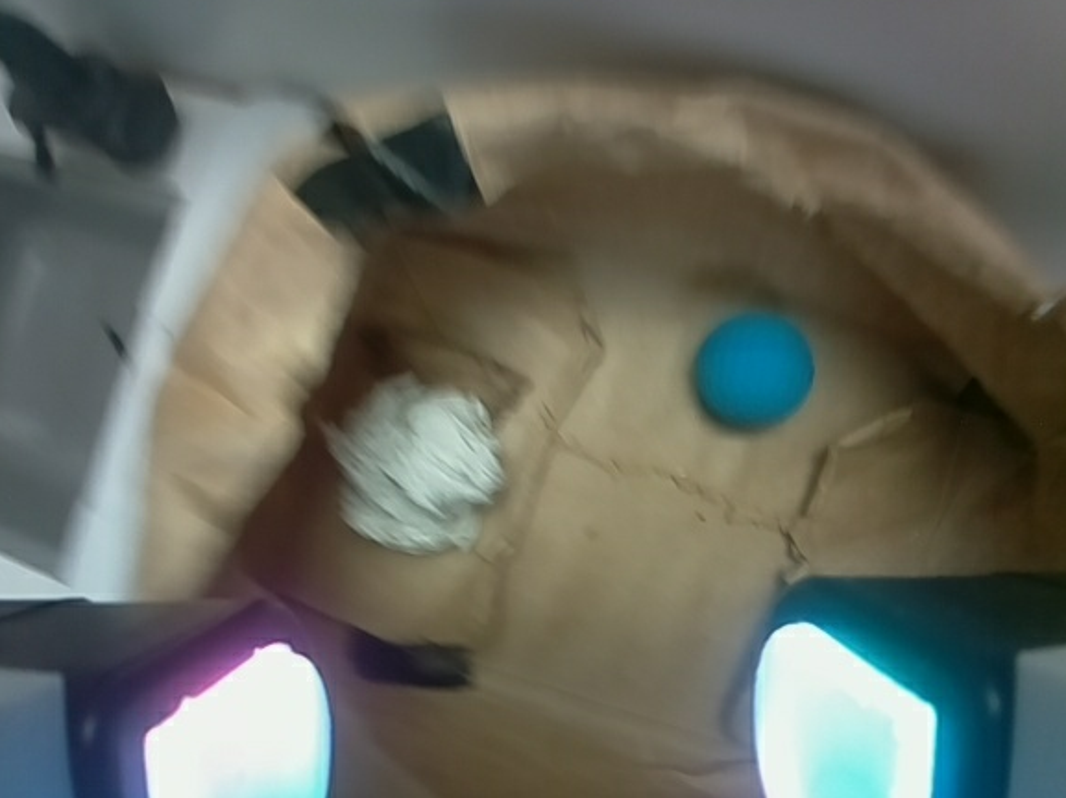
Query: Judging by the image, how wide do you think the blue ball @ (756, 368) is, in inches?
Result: 1.7 in.
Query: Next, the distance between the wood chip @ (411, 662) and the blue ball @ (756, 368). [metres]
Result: 0.170 m.
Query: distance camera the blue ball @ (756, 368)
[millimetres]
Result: 213 mm.
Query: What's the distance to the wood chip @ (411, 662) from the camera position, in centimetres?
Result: 23.6 cm.
